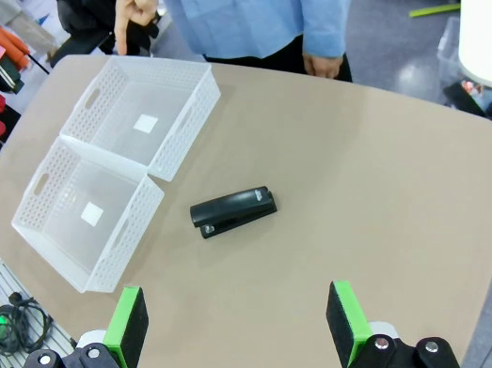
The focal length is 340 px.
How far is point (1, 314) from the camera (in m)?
0.768
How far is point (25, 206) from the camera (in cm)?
61.7
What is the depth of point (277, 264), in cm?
45.6
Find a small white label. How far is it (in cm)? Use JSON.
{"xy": [147, 122], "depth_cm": 65.7}
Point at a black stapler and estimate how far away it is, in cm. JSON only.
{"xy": [215, 216], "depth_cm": 46.4}
